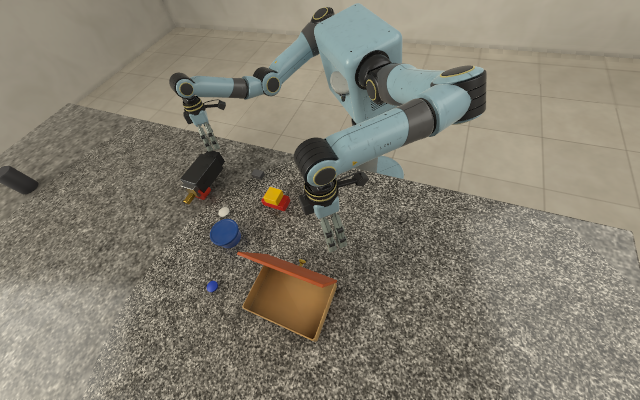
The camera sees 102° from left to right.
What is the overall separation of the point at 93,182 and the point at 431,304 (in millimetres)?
1405

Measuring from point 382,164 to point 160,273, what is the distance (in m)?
1.32

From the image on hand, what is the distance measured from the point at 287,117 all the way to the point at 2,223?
1.92m

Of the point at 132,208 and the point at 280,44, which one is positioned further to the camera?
the point at 280,44

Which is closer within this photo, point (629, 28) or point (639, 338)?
point (639, 338)

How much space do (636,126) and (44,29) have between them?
5369 mm

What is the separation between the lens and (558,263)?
71.4 centimetres

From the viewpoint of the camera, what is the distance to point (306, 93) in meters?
2.61

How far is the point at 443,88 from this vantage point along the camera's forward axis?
1.502 feet

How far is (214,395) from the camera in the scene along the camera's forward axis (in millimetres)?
648

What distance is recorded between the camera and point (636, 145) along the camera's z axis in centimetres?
180.3

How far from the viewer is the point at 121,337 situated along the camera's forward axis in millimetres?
753

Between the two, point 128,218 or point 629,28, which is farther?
point 629,28

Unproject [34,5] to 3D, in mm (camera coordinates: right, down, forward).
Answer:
(-2838, -1934, 2563)

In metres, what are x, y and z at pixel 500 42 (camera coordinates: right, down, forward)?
(1.788, -1.560, 2.555)

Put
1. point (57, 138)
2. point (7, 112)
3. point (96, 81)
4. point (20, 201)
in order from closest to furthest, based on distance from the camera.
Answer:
point (20, 201), point (57, 138), point (7, 112), point (96, 81)

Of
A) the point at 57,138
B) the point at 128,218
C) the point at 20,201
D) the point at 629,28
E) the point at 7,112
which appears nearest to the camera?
the point at 128,218

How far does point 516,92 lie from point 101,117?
3.04 m

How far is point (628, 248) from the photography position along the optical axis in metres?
0.71

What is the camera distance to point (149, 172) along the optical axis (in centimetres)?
111.5

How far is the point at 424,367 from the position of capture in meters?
0.62

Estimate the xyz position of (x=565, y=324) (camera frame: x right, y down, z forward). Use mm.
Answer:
(606, 307, 636)

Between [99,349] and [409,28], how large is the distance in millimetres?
3424
